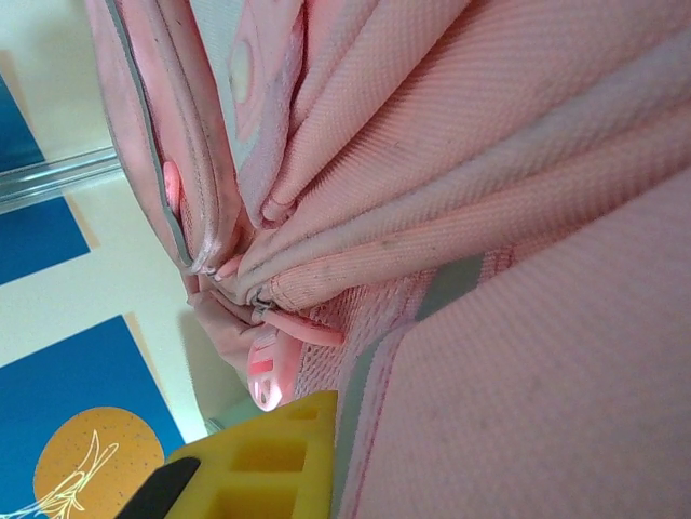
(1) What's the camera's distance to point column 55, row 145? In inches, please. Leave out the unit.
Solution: 23.4
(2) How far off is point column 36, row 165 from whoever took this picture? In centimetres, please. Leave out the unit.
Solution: 61.8
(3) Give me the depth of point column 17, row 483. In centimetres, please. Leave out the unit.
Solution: 56.0
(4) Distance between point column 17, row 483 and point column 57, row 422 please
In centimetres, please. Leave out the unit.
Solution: 8.2
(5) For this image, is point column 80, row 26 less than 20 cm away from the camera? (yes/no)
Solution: No.
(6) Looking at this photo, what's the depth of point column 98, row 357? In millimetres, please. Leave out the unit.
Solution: 628
